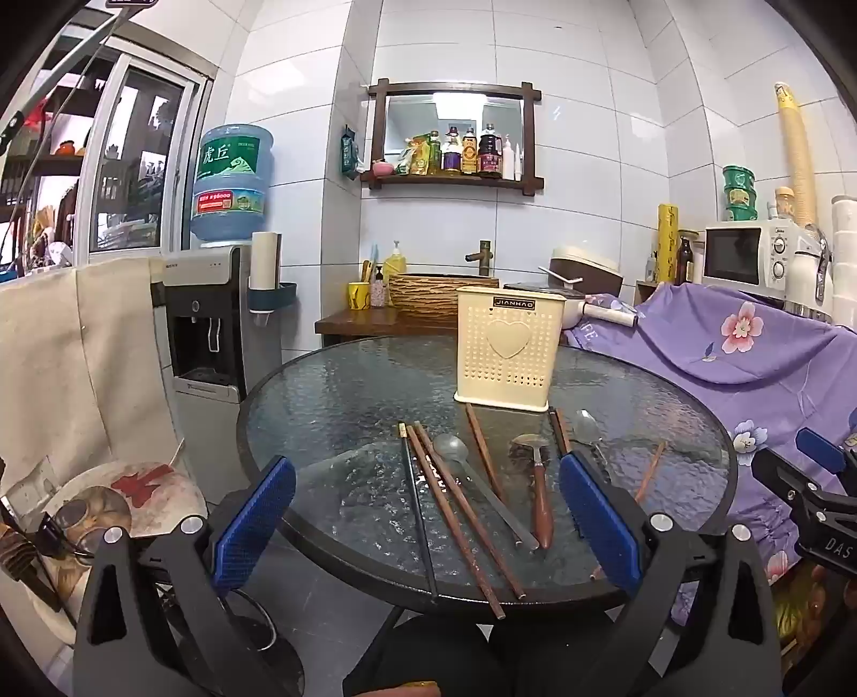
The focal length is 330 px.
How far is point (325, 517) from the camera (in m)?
0.233
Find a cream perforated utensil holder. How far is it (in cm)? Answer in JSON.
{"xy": [507, 330], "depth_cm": 41.4}
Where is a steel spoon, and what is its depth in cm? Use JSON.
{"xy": [450, 446], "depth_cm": 32.4}
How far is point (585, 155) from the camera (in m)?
1.169
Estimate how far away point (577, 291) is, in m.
1.033
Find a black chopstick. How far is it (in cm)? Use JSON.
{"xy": [403, 434], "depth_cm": 35.8}
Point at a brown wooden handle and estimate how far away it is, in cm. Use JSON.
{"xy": [542, 516], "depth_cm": 22.7}
